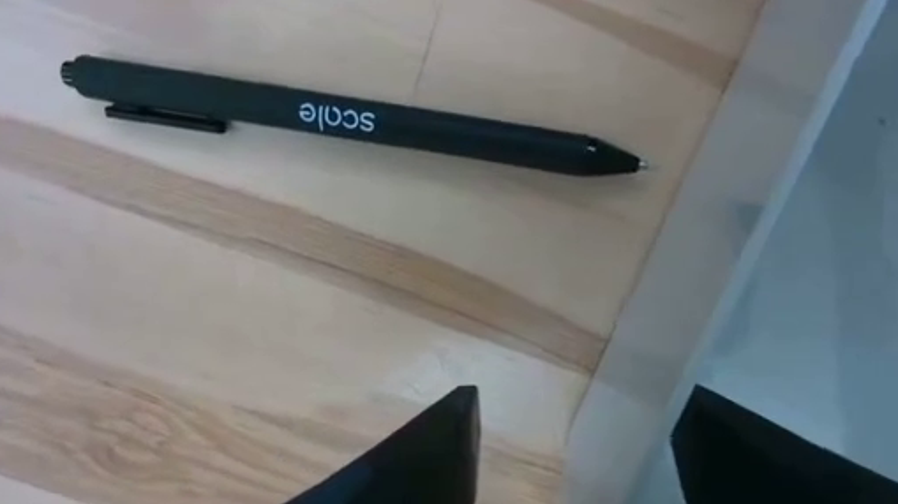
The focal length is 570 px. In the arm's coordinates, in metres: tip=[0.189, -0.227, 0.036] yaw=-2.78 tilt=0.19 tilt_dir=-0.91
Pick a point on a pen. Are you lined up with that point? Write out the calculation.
Pen: pixel (166, 97)
Going straight down, the gripper lands at: (566, 348)
Offset right in the image ≈ -0.102 m
Offset up in the image ≈ 0.066 m
Image right, in the arm's axes = (cos(yaw), sin(yaw)) = (cos(-2.78), sin(-2.78)) = (-0.935, -0.354)
Image up, in the arm's axes = (-sin(yaw), cos(yaw)) = (0.354, -0.935)
Move = offset right × image right + offset up × image up = -0.102 × (-0.935, -0.354) + 0.066 × (0.354, -0.935) = (0.119, -0.026) m
Goal = tip + move = (0.189, -0.227) + (0.119, -0.026) = (0.308, -0.253) m
Length of the move = √(0.119² + (-0.026)²) = 0.122 m
Lined up (within 0.02 m)? 0.122 ≥ 0.02, so no
